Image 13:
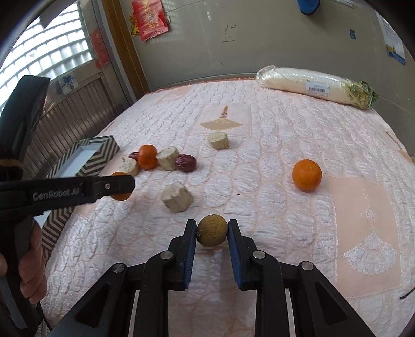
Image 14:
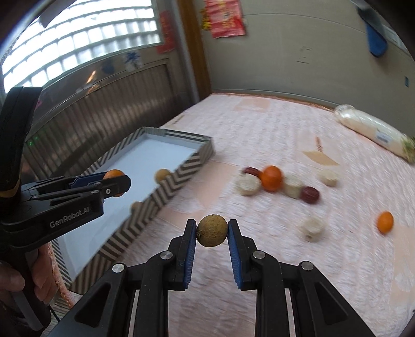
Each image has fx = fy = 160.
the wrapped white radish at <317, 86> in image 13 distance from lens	251 mm
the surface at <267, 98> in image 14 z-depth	493 mm
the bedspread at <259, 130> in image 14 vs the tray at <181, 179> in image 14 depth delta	99 mm
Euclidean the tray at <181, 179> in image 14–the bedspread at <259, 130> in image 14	217 mm
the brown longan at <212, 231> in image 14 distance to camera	110 mm
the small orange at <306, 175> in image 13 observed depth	130 mm
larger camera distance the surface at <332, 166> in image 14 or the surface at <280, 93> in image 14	The surface at <280, 93> in image 14
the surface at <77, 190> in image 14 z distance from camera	93 mm
